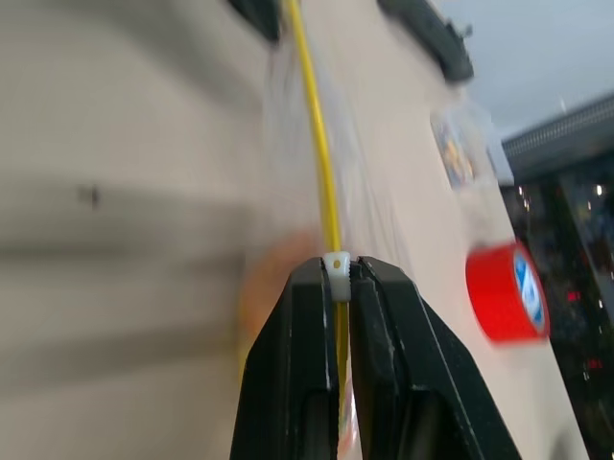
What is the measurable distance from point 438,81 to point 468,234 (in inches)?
8.98

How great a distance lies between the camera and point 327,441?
0.201ft

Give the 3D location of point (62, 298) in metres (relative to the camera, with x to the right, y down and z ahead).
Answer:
(-0.080, 0.022, 0.125)

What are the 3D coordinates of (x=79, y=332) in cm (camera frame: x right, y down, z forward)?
(-7.5, 3.3, 12.6)

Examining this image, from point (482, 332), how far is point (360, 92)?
265 mm

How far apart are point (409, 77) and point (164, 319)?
0.407 m

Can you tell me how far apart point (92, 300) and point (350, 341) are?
0.098 metres

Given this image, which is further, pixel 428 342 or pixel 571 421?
pixel 571 421

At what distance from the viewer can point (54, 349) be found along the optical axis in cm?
11.9

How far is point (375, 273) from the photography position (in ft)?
0.264

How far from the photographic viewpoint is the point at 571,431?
0.487m

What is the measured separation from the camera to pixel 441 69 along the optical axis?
21.40 inches

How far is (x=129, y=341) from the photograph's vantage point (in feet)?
0.447

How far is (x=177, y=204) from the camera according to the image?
0.167 m

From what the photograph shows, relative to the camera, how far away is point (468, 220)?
44.7cm

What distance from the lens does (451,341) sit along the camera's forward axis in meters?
0.065

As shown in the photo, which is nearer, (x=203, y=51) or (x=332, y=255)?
(x=332, y=255)

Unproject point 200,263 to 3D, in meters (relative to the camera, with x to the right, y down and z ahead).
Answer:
(-0.045, 0.014, 0.167)

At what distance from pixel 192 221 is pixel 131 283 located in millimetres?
39

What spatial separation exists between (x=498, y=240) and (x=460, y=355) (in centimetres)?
49.7

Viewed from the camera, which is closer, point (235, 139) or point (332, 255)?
point (332, 255)

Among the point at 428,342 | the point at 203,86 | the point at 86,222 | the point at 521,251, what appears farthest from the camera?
the point at 521,251

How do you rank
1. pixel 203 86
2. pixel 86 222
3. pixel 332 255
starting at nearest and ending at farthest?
pixel 332 255, pixel 86 222, pixel 203 86
